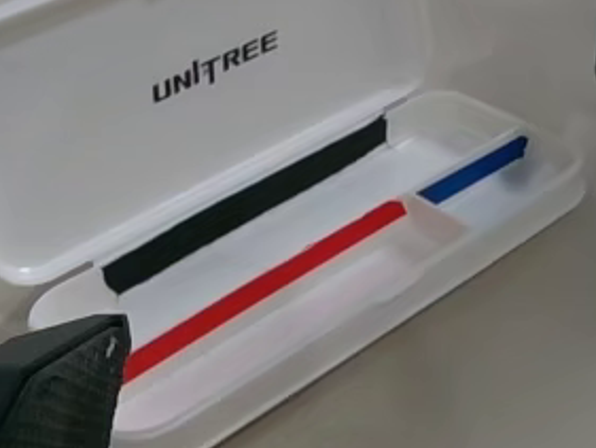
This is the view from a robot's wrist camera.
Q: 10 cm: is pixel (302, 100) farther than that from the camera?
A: Yes
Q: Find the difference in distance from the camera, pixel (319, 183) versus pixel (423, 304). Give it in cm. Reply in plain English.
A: 7.1 cm farther.
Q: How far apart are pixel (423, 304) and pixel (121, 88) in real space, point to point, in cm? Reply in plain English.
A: 11.9 cm
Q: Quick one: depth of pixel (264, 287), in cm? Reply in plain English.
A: 28.6 cm, roughly.
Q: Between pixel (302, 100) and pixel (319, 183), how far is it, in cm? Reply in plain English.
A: I'd say 3.2 cm.
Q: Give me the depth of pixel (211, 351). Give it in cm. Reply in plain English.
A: Pixel (211, 351) sits about 26.7 cm away.
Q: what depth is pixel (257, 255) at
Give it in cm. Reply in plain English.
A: Depth: 30.0 cm.
